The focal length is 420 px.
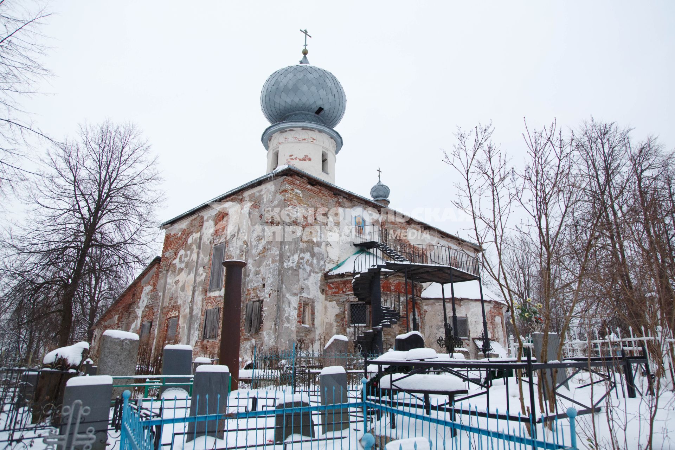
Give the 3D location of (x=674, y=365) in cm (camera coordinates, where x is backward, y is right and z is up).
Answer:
(-436, 351, -146)

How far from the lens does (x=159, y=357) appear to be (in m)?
14.8

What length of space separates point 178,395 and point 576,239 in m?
8.36

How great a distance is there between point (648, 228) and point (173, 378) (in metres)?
9.36

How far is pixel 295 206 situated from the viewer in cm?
1720

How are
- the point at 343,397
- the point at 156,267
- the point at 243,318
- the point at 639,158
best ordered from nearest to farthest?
the point at 343,397 → the point at 639,158 → the point at 243,318 → the point at 156,267

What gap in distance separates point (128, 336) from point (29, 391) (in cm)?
381

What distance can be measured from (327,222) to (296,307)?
4.12 metres

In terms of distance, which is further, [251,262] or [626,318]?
[251,262]

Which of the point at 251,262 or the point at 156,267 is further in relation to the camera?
the point at 156,267

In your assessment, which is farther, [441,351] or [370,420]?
[441,351]

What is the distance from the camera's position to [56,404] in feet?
23.2

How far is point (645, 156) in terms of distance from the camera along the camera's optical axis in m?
13.4

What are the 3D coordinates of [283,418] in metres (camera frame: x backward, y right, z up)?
(-5.50, -0.71, -2.54)

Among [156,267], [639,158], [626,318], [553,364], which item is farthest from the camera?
[156,267]

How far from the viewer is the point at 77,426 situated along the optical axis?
336 centimetres

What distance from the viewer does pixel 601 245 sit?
610 centimetres

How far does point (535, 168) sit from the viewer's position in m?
4.55

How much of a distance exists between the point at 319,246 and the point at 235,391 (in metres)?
8.92

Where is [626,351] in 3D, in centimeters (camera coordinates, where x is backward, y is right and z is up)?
(-1123, 776, -339)

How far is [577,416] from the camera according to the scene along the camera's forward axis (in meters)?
6.24

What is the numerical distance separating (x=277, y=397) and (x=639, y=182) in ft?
26.2

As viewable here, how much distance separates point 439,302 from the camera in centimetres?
1930
